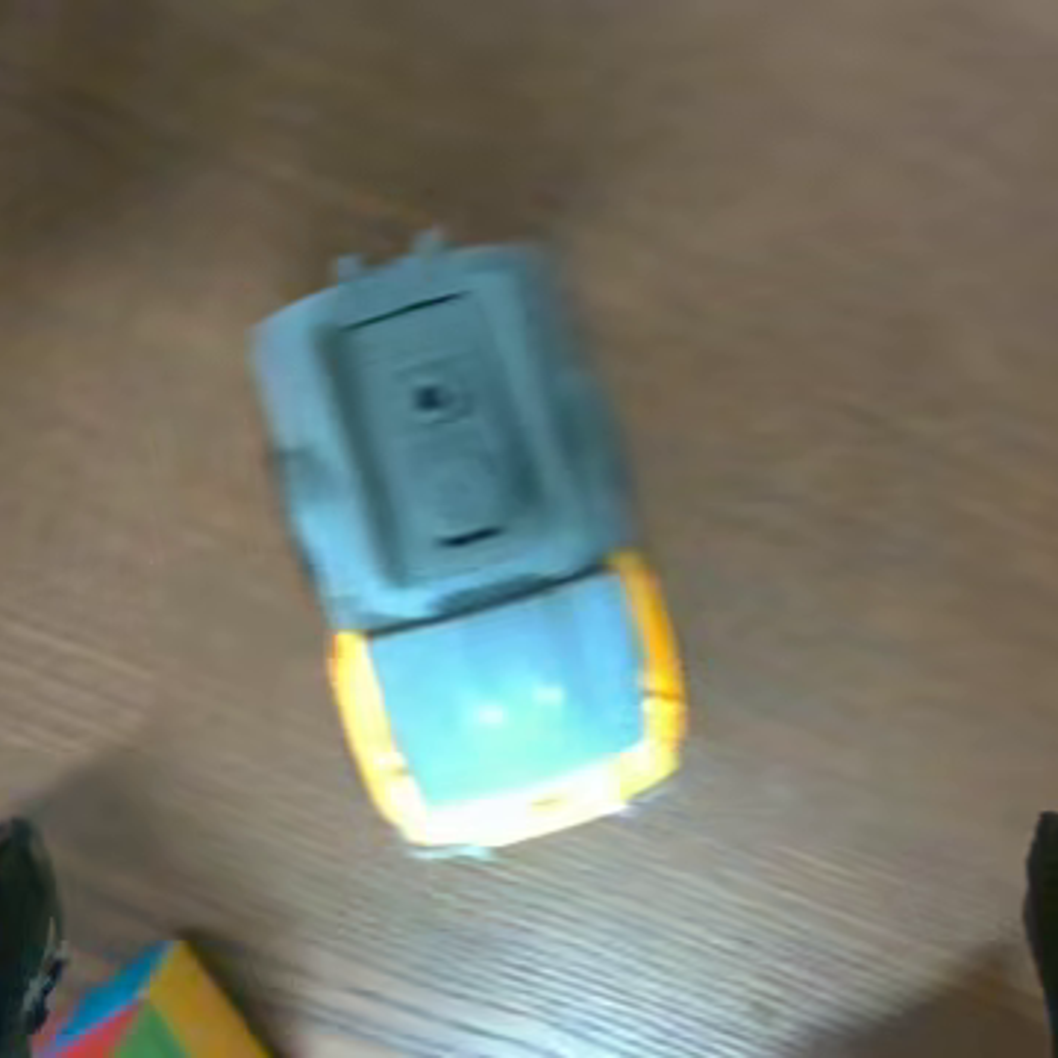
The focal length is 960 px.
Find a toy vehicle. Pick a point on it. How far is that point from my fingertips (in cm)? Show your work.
Where the fingertips would meet: at (515, 875), depth ≈ 9.5 cm
Toy vehicle: at (445, 436), depth ≈ 13.6 cm
Forward = object depth - fingertip depth = 13.6 - 9.5 = 4.1 cm
Right of the fingertips ≈ -1.0 cm
Down from the fingertips ≈ -4.8 cm
Straight-line distance = √(forward² + right² + down²) = √(4.1² + (-1.0)² + (-4.8)²) = 6.4 cm
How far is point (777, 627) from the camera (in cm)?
21.1
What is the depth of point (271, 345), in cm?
14.3
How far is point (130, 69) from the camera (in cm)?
20.0
